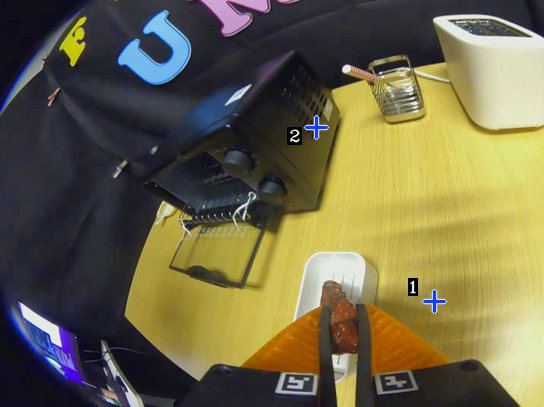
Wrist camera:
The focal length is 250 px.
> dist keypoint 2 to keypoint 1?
about 31.5 cm
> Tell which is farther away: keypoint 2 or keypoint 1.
keypoint 2
